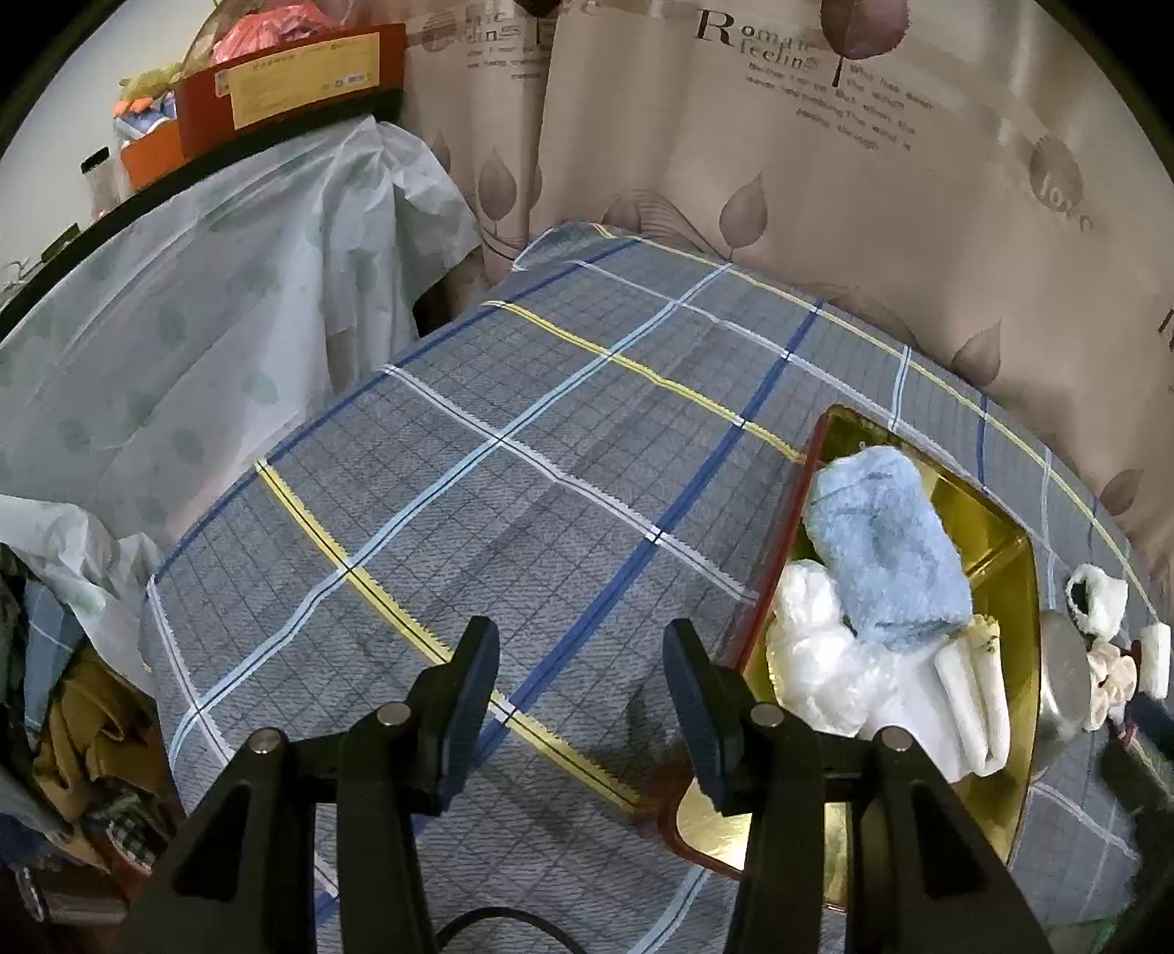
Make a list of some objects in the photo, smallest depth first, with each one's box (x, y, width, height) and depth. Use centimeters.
- white plastic bag: [766, 561, 131, 175], 14.6 cm
- blue fluffy towel: [804, 446, 168, 206], 14.8 cm

